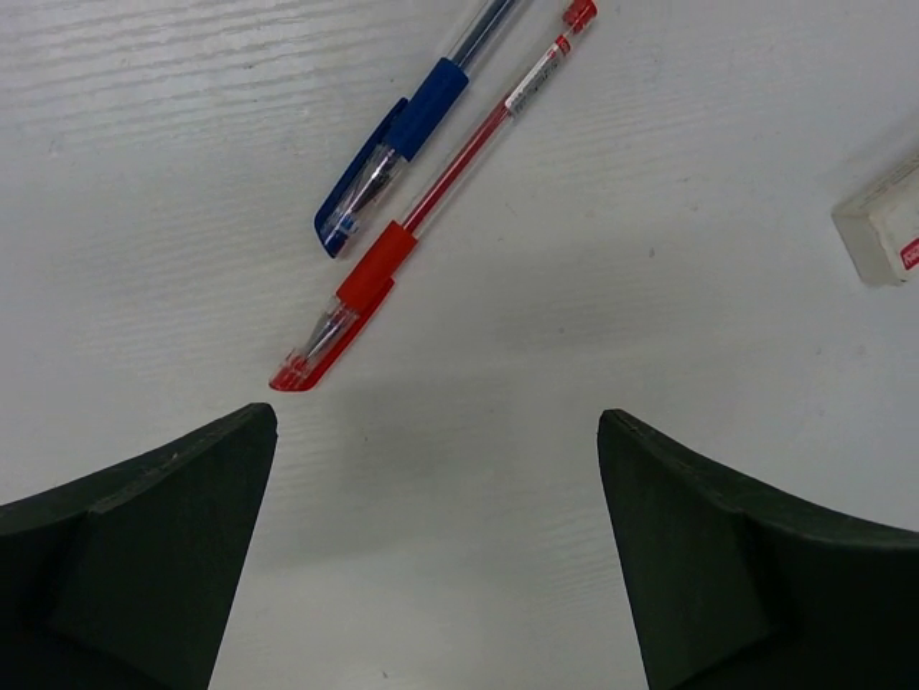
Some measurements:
The blue pen at 418,121 closer than 20 centimetres to the fingertips?

yes

How far in front of the end effector tip, along its axis, is the red pen at 418,216? Tell me briefly.

6.1 centimetres.

